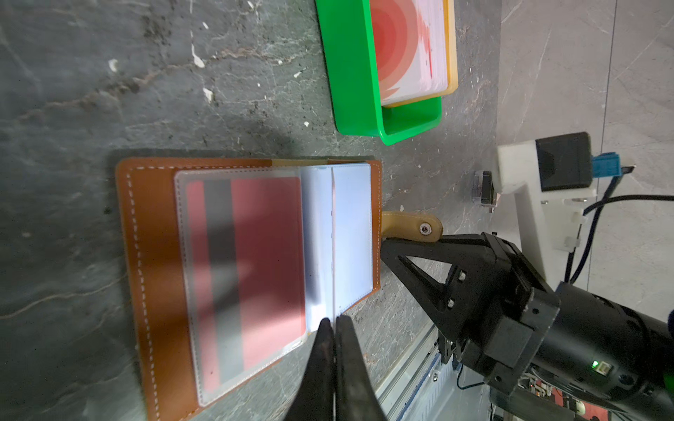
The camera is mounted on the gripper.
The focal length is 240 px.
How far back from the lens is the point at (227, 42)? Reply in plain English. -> It's about 10.8 centimetres away.
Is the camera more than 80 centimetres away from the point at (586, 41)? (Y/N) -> N
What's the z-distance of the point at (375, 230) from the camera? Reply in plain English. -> I'd say 19.1 centimetres.
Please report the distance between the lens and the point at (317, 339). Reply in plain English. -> Roughly 7.9 centimetres.
